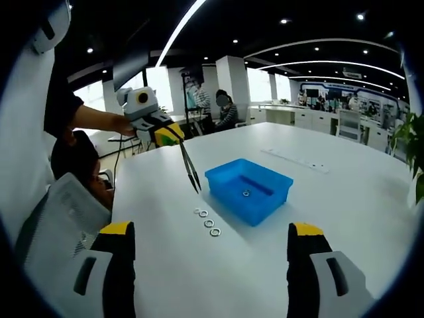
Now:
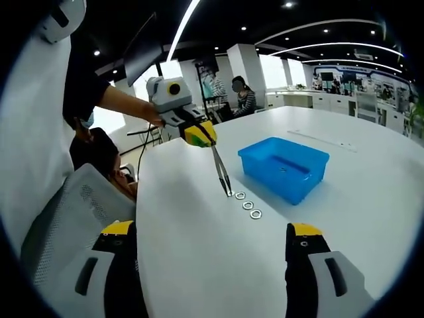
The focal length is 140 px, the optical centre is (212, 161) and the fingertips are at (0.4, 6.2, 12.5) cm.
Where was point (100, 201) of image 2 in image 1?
[80, 208]
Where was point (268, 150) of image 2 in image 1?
[235, 171]
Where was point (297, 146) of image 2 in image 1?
[264, 170]
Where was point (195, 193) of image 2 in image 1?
[163, 207]
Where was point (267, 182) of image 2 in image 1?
[229, 203]
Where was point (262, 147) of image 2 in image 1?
[229, 168]
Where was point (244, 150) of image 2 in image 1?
[211, 171]
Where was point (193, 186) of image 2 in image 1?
[162, 201]
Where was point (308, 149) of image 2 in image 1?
[273, 173]
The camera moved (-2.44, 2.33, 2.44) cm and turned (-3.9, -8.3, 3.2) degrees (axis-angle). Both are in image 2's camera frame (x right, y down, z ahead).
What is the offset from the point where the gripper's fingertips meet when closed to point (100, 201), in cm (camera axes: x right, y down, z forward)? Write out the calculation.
In image 1: (80, 208)
Lens distortion: too large to triangulate
Depth by eye ≈ 21.8 cm
Right of the camera ≈ -24.0 cm
Down from the camera ≈ 8.4 cm
From the fingertips = (right, down, depth) - fingertips = (-24.0, 8.4, 21.8) - (0.4, 6.2, 12.5) = (-24.4, 2.2, 9.3) cm
If I closed now, would that point be between the fingertips? no
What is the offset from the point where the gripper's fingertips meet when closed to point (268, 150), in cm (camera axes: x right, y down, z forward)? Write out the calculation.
In image 1: (235, 171)
Lens distortion: too large to triangulate
Depth by eye ≈ 33.8 cm
Right of the camera ≈ 14.3 cm
Down from the camera ≈ -2.9 cm
From the fingertips = (right, down, depth) - fingertips = (14.3, -2.9, 33.8) - (0.4, 6.2, 12.5) = (13.9, -9.1, 21.3) cm
If I closed now, would that point be between the fingertips? no
